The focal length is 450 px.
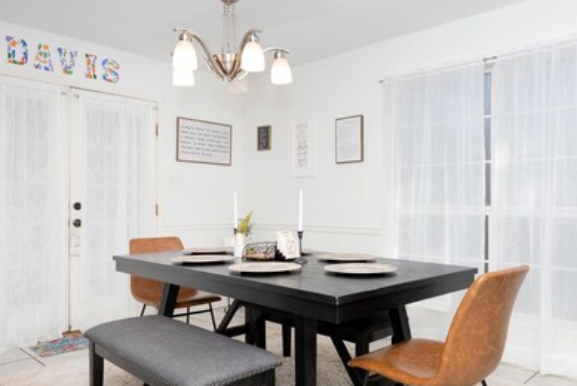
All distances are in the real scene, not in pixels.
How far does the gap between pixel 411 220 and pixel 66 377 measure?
2.54 m

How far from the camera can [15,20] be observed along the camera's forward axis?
3.59 m

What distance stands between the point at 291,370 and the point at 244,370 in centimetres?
130

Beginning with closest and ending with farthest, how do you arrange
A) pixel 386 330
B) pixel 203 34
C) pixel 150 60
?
pixel 386 330 < pixel 203 34 < pixel 150 60

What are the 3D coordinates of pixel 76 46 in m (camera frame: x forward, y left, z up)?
(3.94, 1.70, 1.18)

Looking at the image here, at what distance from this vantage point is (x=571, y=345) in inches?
103

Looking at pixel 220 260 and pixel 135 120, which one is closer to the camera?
pixel 220 260

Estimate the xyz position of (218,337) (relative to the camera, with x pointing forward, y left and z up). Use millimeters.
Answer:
(2022, 299, -641)

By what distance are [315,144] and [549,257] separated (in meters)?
2.29

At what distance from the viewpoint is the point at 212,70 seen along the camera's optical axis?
2534 millimetres

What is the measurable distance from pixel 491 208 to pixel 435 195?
0.45 m

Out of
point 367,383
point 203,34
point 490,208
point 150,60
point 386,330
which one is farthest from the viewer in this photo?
point 150,60

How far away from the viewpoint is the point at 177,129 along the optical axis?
14.8ft

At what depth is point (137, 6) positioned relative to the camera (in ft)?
10.6

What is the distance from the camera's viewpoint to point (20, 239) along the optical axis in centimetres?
367

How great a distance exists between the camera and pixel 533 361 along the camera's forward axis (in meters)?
2.77

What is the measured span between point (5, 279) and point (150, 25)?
7.17ft

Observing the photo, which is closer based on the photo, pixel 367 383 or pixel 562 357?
pixel 367 383

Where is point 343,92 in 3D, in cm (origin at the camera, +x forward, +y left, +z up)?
(407, -51, 89)

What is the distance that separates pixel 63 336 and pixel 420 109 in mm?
3349

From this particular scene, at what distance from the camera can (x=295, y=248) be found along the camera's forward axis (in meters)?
2.36

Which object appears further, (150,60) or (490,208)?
(150,60)

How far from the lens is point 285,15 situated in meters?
3.29
